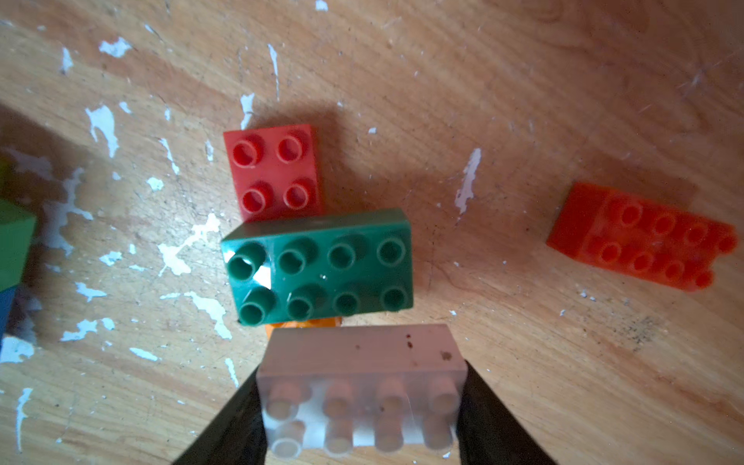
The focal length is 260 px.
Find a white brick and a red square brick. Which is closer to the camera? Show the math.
White brick: at (360, 387), depth ≈ 7.9 cm
Red square brick: at (273, 171), depth ≈ 9.9 cm
Compare the depths: 7.9 < 9.9
Answer: white brick
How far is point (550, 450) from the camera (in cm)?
17.7
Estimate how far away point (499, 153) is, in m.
0.120
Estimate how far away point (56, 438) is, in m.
0.155
